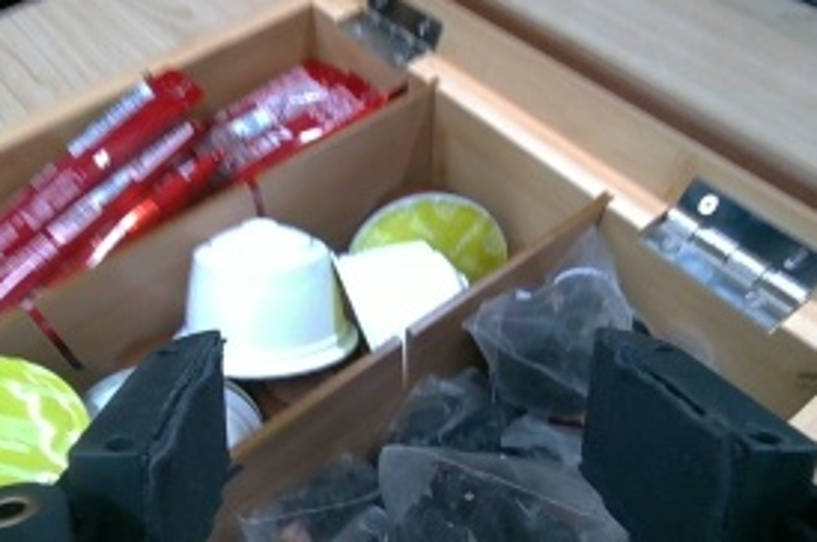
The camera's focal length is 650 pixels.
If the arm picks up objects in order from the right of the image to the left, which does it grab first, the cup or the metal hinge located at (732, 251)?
The metal hinge.
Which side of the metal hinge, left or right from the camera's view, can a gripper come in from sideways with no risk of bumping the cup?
Right.
